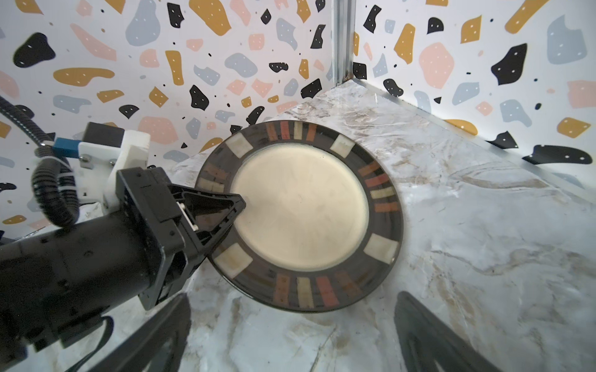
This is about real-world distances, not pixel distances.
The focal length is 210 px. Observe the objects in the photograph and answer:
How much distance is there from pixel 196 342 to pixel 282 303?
9.5 cm

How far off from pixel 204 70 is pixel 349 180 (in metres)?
0.315

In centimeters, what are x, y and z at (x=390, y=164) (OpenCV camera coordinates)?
(13.5, -2.6, 29.0)

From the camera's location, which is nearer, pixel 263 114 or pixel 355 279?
pixel 355 279

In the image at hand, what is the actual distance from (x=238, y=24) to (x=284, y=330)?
0.428 metres

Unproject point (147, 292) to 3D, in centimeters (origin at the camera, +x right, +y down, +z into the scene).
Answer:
(-10.9, 7.6, 15.6)

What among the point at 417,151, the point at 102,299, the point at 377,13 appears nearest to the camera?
the point at 102,299

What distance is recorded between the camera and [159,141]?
0.401 metres

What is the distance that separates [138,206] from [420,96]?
437mm

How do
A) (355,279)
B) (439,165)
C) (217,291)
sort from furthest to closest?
(439,165) → (217,291) → (355,279)

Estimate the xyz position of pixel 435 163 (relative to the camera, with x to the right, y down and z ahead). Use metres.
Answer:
(0.191, -0.026, 0.279)

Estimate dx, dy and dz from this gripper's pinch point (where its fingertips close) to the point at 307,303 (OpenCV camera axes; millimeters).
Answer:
(13, 41, 76)

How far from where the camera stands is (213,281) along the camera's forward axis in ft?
0.738

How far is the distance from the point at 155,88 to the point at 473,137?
20.39 inches

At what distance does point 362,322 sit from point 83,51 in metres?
0.467

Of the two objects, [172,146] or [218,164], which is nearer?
[218,164]

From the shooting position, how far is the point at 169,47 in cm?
33.3

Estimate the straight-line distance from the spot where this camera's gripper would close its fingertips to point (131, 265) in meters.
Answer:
0.107

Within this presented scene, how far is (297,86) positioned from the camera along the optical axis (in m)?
0.480

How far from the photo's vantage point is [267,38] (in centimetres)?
39.3

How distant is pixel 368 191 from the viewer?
0.828 ft

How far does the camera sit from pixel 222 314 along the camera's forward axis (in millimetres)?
203

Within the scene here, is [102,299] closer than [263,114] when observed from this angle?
Yes

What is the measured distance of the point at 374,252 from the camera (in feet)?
0.676

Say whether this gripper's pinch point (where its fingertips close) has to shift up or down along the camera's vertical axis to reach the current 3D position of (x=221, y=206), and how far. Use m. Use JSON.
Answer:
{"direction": "up", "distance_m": 0.029}

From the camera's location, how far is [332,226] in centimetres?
23.0

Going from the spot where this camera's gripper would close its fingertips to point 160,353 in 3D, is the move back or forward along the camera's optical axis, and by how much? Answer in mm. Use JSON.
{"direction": "back", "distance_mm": 20}
